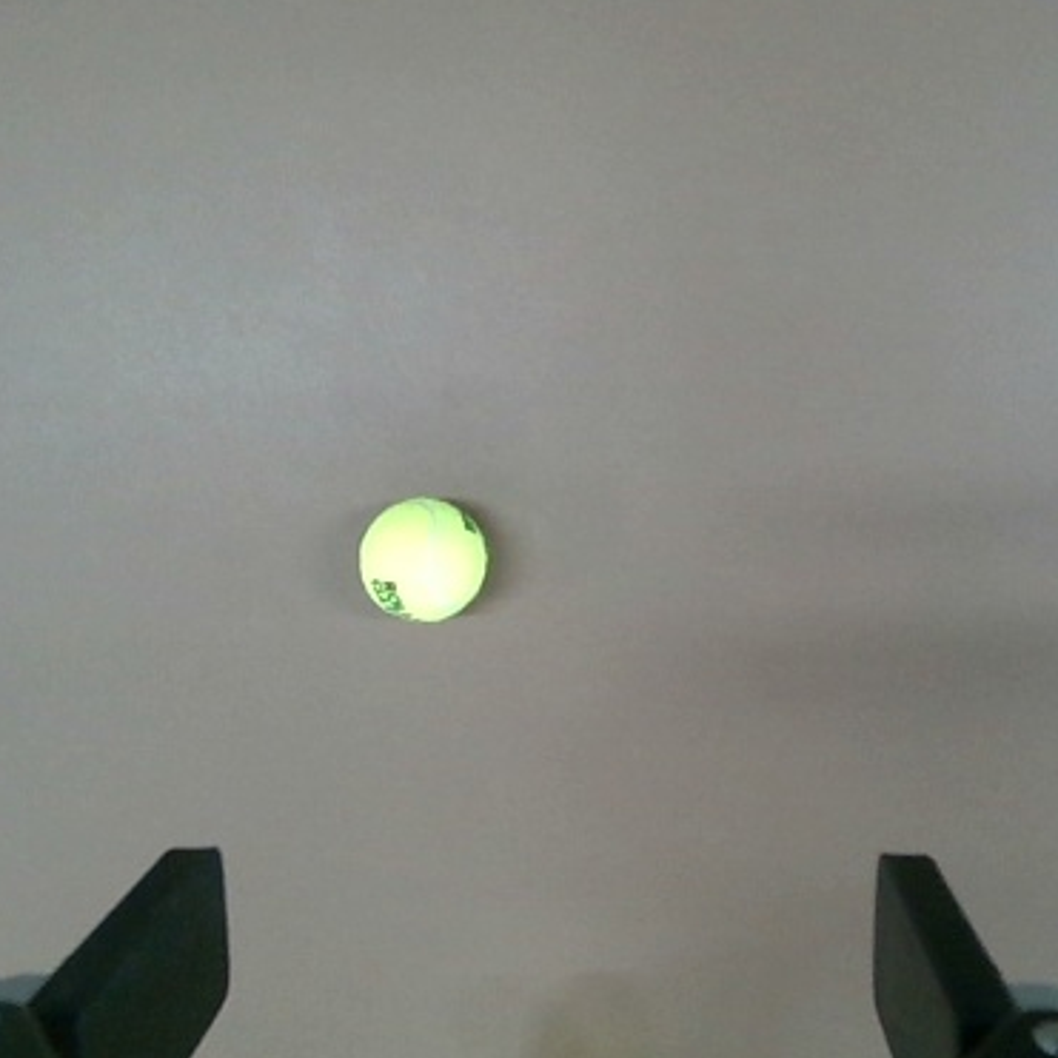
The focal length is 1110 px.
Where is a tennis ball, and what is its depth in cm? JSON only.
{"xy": [423, 557], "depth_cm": 58.3}
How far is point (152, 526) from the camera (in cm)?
63.9
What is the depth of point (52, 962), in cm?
66.4
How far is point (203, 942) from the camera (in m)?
0.145
